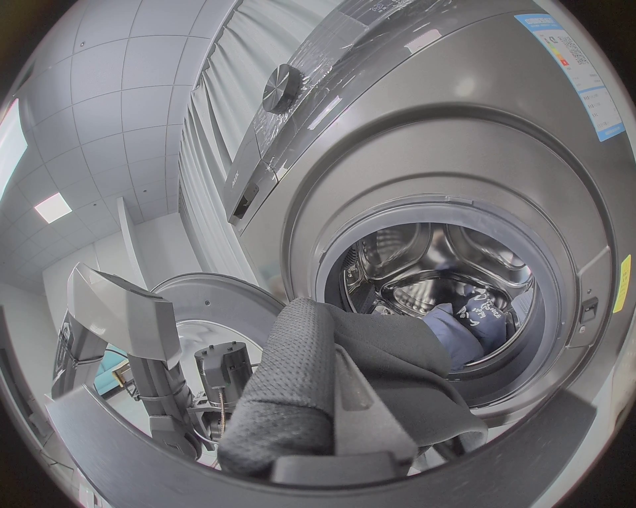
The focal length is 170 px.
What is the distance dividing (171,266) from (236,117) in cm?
361.9

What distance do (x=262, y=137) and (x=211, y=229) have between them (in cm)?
180.2

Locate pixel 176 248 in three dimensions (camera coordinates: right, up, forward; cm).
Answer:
(-327.1, 10.1, 328.4)

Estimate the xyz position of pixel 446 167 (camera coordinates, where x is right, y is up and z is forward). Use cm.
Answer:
(10.1, 6.8, 10.8)

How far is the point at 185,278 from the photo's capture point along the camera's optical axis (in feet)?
0.915

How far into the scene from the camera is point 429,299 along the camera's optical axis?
46.3 cm

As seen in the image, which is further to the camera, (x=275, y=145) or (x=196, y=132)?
(x=196, y=132)

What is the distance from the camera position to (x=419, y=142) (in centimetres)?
11.2

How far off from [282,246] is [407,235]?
1.077ft

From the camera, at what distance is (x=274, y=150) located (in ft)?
0.650

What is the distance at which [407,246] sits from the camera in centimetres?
42.9

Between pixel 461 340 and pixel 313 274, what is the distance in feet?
0.988

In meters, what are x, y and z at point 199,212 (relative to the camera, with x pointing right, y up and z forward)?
(-1.443, 0.491, 1.804)

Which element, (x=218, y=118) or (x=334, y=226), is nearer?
(x=334, y=226)

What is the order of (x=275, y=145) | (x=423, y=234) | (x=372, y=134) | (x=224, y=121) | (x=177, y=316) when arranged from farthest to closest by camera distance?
(x=224, y=121), (x=423, y=234), (x=177, y=316), (x=275, y=145), (x=372, y=134)

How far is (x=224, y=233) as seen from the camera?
1.447 m

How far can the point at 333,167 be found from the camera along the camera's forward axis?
0.563ft

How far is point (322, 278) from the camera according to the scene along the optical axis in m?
0.247

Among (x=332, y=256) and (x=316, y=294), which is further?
(x=316, y=294)

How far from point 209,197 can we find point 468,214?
1805mm

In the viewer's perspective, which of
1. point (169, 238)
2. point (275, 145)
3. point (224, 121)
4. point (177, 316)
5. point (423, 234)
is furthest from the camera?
point (169, 238)

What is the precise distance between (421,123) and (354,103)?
60mm

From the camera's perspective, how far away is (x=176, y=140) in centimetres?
183.1
